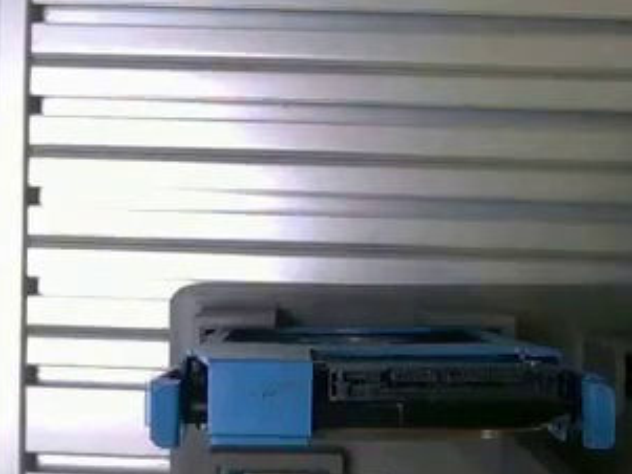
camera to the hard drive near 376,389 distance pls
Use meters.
approximately 0.210 m

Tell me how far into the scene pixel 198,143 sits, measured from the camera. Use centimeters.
approximately 36.2 cm

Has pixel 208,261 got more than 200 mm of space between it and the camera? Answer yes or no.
yes

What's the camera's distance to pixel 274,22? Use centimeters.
approximately 36.3 cm

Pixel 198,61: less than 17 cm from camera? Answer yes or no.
no

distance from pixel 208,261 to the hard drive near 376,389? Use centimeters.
approximately 16.7 cm

